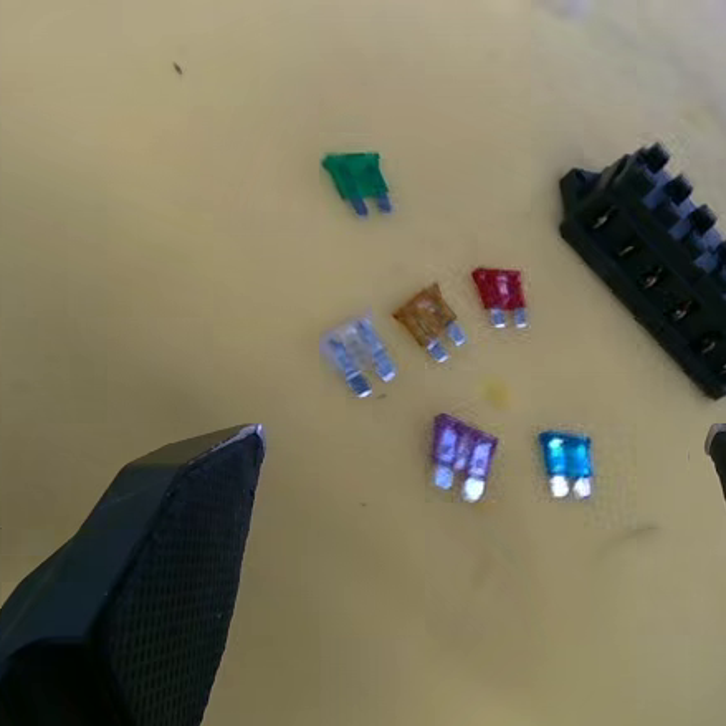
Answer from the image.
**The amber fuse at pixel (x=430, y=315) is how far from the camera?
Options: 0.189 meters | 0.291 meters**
0.189 meters

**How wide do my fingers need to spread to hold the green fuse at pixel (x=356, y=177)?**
0.015 meters

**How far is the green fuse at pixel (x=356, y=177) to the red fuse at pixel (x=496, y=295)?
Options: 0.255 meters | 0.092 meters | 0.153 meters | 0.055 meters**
0.055 meters

